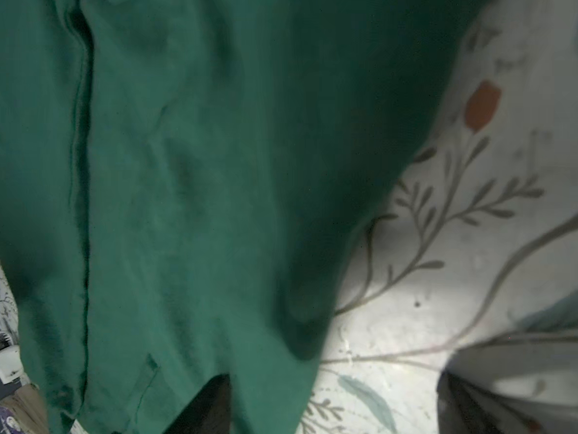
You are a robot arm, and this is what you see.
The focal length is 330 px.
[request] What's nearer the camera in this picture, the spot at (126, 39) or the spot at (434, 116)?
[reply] the spot at (434, 116)
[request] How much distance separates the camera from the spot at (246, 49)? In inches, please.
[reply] ~3.4 inches
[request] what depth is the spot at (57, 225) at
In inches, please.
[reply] ~9.5 inches
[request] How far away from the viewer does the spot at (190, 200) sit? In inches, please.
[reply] ~4.9 inches
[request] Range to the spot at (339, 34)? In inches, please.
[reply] ~2.9 inches
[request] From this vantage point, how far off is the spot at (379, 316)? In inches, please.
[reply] ~3.9 inches
